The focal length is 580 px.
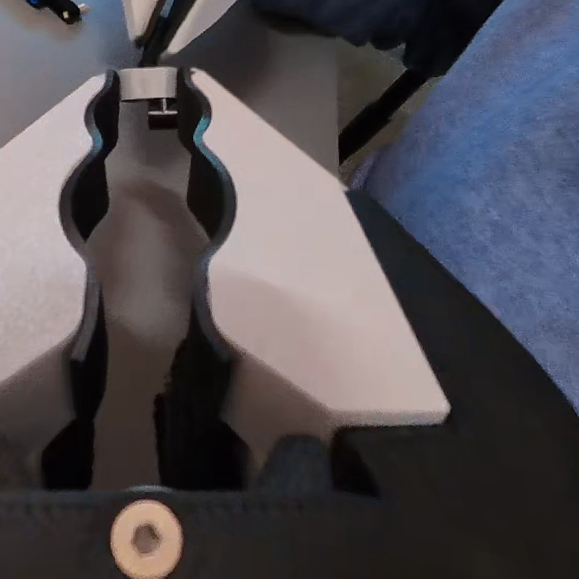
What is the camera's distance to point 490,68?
0.274 metres

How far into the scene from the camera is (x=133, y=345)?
0.205 m

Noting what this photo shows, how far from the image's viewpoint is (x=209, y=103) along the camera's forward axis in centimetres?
11.1

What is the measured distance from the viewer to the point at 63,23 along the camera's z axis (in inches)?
10.06

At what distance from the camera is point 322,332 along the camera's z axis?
0.078 meters

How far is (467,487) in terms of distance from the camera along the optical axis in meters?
0.069

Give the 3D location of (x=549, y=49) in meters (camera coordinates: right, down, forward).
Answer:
(0.104, -0.100, 0.252)

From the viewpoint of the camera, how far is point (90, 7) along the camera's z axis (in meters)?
0.274

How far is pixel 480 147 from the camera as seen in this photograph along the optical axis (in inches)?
9.55

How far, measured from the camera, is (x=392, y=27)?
391 millimetres
